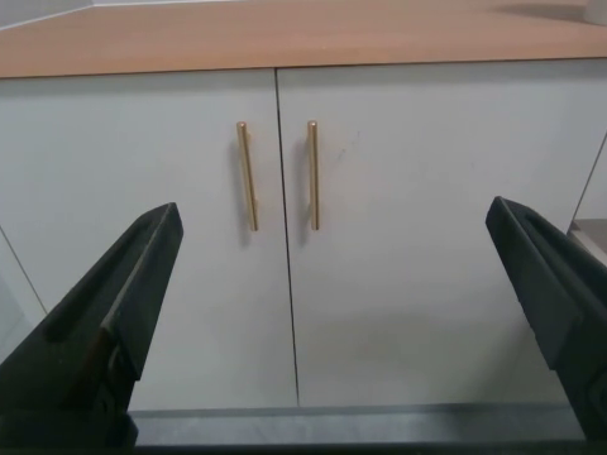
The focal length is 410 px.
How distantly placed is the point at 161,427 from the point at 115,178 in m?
0.61

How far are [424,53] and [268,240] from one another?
11.41 inches

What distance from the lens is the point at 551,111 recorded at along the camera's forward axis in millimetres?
455

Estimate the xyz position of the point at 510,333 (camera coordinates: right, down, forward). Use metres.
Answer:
(0.338, 0.172, 0.666)

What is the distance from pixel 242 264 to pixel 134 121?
0.752 ft

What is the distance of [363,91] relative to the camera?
1.444 feet

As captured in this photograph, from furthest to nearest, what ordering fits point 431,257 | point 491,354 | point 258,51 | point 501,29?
point 491,354
point 431,257
point 501,29
point 258,51

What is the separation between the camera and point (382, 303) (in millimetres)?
624

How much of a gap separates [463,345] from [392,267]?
8.84 inches

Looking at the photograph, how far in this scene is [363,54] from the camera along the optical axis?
0.41 meters

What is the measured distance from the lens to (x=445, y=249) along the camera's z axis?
1.855 ft

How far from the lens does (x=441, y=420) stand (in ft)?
2.82

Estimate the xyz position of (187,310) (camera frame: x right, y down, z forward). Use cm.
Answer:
(-17.4, 12.5, 62.5)

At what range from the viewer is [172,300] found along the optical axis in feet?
2.01

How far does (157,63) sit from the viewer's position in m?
0.42

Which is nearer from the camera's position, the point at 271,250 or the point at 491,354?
the point at 271,250

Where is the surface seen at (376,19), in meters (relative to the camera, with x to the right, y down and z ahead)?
(0.104, -0.298, 0.591)

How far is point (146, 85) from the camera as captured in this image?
434 mm

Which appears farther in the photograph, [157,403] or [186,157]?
[157,403]

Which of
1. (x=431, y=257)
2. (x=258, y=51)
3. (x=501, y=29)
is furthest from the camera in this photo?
(x=431, y=257)

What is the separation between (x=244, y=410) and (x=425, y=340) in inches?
16.34

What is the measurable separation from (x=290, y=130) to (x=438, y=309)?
36.4 cm
